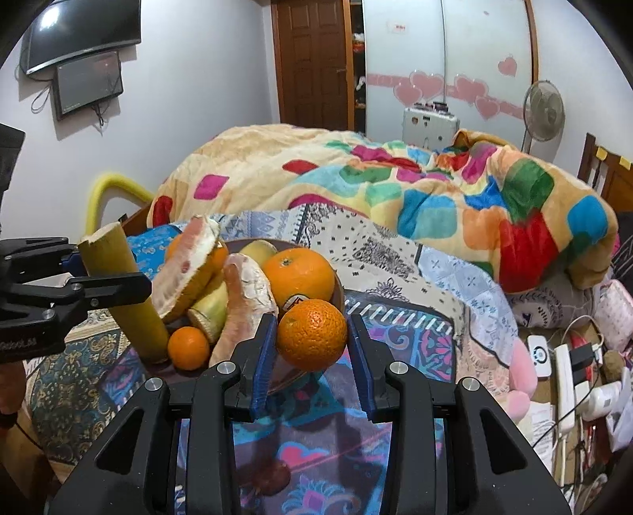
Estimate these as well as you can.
Would the orange at (313, 331) need a longer hook than the peeled pomelo wedge at (183, 276) to pull it in to the camera?
=> No.
Which direction should the peeled pomelo wedge at (183, 276) be pushed, toward the camera or away from the camera, so it ends up the same distance from the lens as the orange at (313, 331)?
=> Toward the camera.
For a narrow frame that holds only half the photo, right or left, which half should go in so the peeled pomelo wedge at (183, 276) is included?
=> Left.
Suppose the orange at (313, 331) and the peeled pomelo wedge at (183, 276) swapped positions. From the camera's view, which side of the orange at (313, 331) would the peeled pomelo wedge at (183, 276) sit on, right or left?
=> Right.
